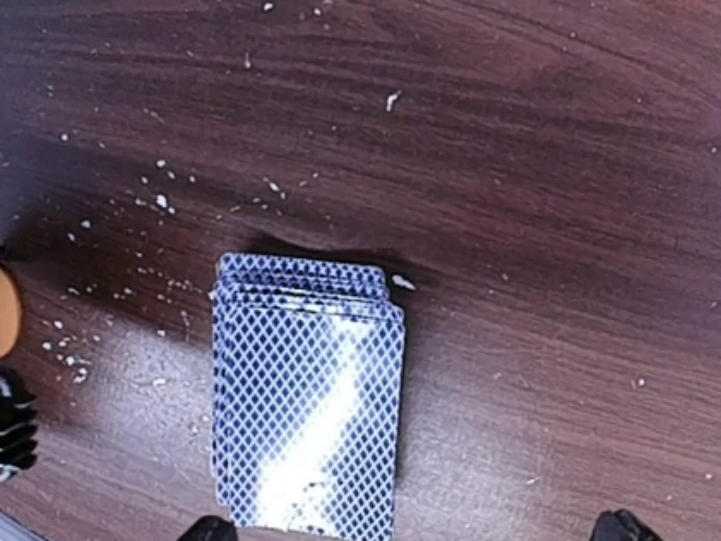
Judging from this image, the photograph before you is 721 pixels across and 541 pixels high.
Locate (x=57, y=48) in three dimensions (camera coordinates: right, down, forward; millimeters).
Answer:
(-146, -102, 237)

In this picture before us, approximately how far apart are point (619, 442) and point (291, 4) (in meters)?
0.220

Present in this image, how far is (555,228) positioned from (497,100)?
0.053m

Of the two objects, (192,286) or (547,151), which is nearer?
(547,151)

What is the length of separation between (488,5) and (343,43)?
6.0 centimetres

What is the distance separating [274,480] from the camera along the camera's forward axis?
0.202 meters

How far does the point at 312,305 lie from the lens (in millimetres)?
200

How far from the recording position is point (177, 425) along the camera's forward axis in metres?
0.235

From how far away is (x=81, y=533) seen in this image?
0.815ft

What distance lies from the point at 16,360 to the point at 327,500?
0.546ft

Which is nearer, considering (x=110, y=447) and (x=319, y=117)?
(x=319, y=117)

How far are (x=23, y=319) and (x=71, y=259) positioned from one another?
43 mm

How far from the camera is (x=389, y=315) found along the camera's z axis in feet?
0.625

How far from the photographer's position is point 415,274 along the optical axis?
0.712 feet

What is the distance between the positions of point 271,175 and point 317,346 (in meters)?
0.071

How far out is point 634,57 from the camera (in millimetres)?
200

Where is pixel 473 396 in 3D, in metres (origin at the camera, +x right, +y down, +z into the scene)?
(0.043, 0.048, 0.216)

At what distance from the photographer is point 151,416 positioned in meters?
0.237

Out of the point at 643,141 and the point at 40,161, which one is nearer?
the point at 643,141

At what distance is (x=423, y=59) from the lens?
0.213 m

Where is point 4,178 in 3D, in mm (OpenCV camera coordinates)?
(-174, -42, 245)
